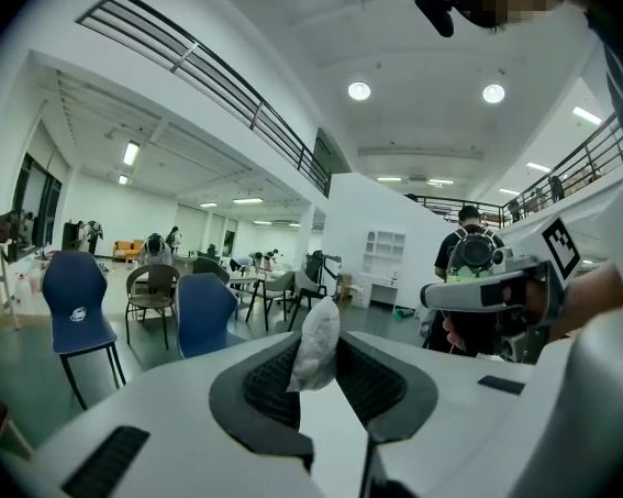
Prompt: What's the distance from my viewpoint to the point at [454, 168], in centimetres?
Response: 800.4 centimetres

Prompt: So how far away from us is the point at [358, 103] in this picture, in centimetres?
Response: 591.7 centimetres

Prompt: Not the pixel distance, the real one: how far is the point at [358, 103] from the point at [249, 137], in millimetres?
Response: 5938 millimetres

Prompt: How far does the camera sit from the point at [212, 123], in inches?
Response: 97.6 inches

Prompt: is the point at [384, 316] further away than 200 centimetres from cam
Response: Yes

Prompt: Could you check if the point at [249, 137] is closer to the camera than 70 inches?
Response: No

